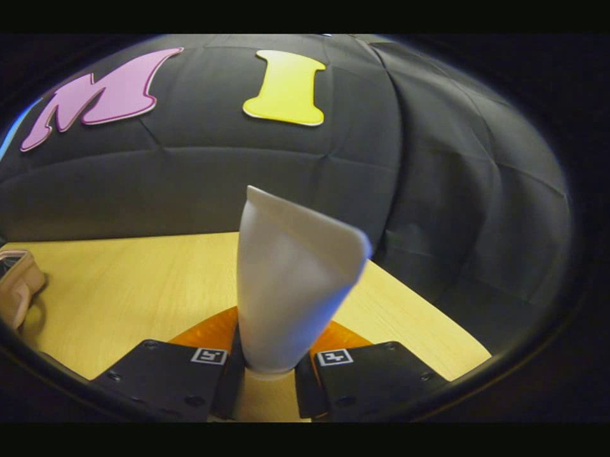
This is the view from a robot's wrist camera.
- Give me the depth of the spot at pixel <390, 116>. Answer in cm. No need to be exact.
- I'd estimate 48 cm.
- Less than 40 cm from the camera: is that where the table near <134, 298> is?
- yes
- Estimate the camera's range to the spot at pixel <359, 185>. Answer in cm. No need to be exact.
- I'd estimate 53 cm.
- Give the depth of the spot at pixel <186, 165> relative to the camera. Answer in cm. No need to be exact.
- Maybe 31 cm.
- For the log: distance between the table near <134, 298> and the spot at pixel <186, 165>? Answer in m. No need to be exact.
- Close to 0.28 m.
